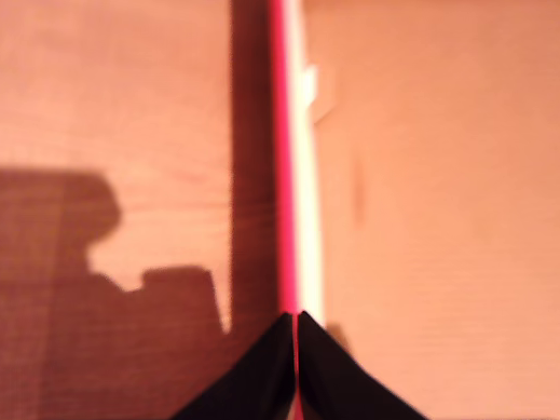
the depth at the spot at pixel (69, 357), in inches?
7.8 inches, roughly.
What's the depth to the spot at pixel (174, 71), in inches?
About 10.3 inches.
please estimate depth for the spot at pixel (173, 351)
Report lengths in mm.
Somewhere near 214 millimeters.
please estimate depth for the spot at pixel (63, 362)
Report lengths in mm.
Maybe 196 millimeters.
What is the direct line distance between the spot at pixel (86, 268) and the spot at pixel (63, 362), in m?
About 0.039 meters.
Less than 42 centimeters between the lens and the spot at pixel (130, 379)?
Yep.
